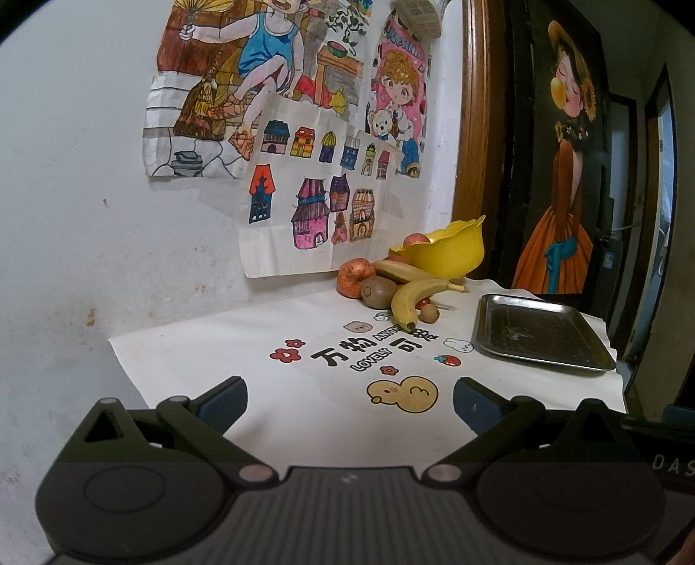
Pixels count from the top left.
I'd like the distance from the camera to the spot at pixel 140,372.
~24.9 cm
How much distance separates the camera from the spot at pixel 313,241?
~50.9 cm
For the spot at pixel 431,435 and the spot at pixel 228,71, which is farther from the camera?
The spot at pixel 228,71
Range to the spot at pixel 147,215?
~29.1 cm
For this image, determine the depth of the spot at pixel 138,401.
~23.1 cm
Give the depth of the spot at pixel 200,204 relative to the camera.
~34.3 cm
